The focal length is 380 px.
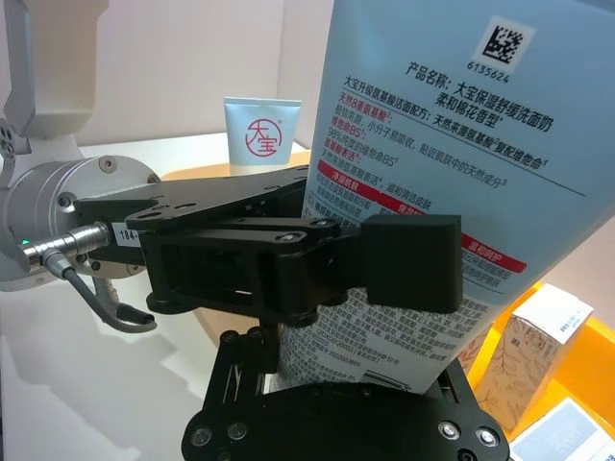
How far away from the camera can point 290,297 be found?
0.084 metres

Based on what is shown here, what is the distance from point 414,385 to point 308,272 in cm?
6.0

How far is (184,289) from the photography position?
0.096 m

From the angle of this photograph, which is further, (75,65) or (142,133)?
(142,133)

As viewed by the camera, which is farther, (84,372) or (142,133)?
(142,133)

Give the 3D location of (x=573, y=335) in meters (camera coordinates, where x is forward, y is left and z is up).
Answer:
(0.253, -0.179, -0.071)

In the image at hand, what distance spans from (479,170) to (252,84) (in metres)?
0.770

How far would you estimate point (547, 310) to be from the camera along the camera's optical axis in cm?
26.6

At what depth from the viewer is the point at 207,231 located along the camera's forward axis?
92 millimetres

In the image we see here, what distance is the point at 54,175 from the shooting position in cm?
16.6

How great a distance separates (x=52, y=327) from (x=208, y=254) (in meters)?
0.324

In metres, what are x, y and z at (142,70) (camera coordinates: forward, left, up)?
(0.656, 0.291, 0.280)

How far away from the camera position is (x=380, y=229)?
7.6 centimetres

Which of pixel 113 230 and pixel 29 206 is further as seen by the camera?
pixel 29 206

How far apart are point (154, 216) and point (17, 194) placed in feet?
0.393

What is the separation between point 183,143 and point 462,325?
0.715 m

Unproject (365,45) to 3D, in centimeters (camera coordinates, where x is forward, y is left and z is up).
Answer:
(7.0, -1.1, 3.5)

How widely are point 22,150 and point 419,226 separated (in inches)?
7.87

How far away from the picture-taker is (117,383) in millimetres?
295

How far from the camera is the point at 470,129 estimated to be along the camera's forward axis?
0.224ft

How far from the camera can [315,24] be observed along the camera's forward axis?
2.124ft

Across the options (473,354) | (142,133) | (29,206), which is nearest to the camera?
(29,206)

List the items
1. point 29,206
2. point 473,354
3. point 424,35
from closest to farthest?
point 424,35
point 29,206
point 473,354
